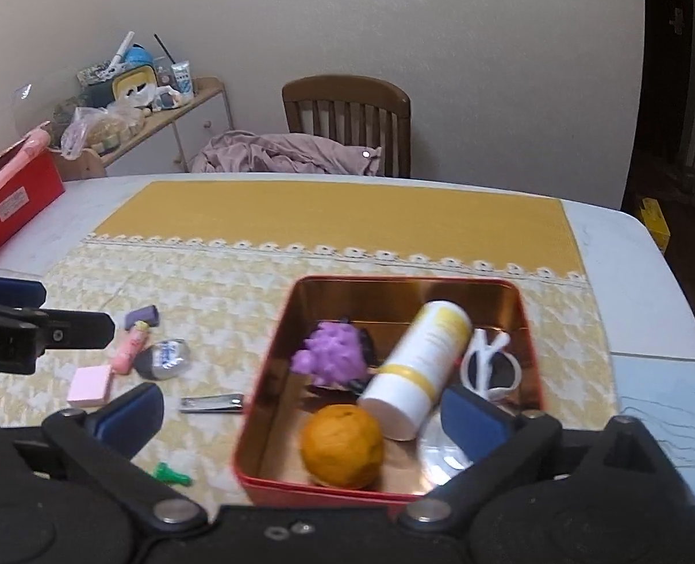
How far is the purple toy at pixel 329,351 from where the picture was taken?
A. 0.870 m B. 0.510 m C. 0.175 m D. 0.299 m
D
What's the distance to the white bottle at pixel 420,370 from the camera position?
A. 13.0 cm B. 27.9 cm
B
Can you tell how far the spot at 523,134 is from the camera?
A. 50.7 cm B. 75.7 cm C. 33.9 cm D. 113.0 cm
D
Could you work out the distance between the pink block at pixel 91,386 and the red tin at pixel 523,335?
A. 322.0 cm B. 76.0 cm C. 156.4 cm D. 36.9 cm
D
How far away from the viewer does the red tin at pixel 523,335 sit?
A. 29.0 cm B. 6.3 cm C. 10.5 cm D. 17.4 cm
A
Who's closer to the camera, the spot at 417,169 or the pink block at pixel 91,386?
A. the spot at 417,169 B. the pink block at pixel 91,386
B
